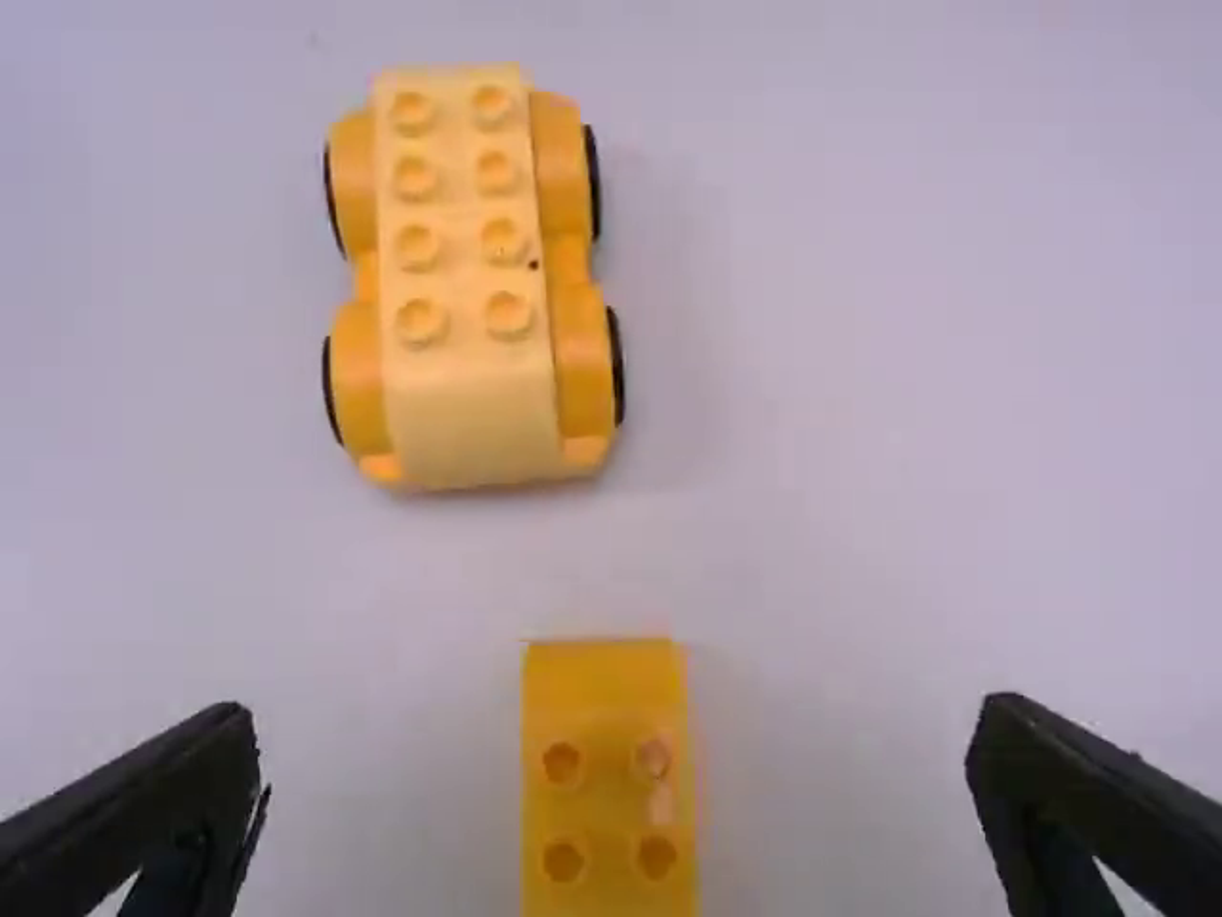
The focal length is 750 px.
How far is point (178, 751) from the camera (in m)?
0.079
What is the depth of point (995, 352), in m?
0.190
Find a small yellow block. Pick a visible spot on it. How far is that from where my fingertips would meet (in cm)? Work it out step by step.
Where the fingertips would meet: pixel (618, 742), depth ≈ 9.5 cm
Small yellow block: pixel (608, 698), depth ≈ 13.6 cm
Ahead = object depth - fingertip depth = 13.6 - 9.5 = 4.1 cm
Right of the fingertips ≈ -0.2 cm
Down from the fingertips ≈ 0.7 cm
Distance = √(ahead² + right² + down²) = √(4.1² + (-0.2)² + 0.7²) = 4.2 cm
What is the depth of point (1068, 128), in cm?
21.2
